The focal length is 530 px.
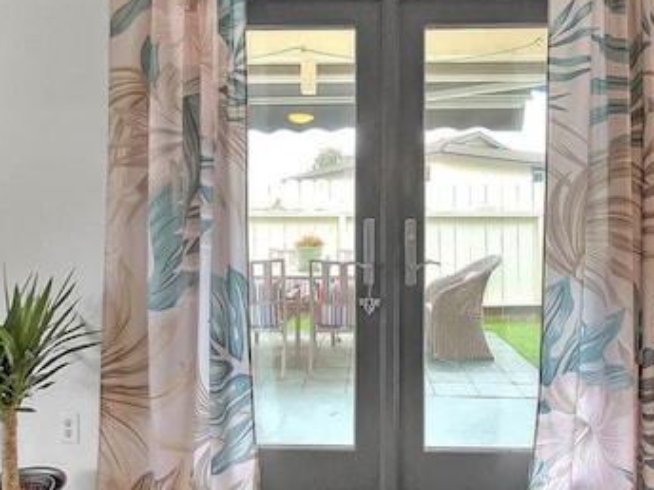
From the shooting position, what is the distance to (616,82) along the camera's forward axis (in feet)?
5.90

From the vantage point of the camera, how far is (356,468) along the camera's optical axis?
216 cm

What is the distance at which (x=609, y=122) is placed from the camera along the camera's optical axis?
1.81 meters

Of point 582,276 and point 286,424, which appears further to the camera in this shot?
point 286,424

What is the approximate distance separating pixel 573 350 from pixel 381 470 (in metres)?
0.89

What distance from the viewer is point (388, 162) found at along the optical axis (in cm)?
207

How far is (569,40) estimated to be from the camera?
1811mm

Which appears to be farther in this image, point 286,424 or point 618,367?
point 286,424

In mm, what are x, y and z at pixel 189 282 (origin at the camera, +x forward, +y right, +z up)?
(1916, -492, -130)

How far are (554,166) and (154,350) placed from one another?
1.56 metres

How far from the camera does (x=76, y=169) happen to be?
211 centimetres

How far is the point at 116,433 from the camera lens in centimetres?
201

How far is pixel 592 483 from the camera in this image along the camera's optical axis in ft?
6.14

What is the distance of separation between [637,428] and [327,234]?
133 centimetres

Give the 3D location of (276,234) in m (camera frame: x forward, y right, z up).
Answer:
(2.17, -0.20, 0.05)

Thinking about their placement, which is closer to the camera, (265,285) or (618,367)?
(618,367)

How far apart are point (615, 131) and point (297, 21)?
127cm

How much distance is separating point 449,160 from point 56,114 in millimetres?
1573

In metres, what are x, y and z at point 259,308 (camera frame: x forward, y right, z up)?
(2.20, -0.28, -0.26)

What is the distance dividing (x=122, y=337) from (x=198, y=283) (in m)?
0.35

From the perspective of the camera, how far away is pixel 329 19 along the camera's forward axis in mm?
2071
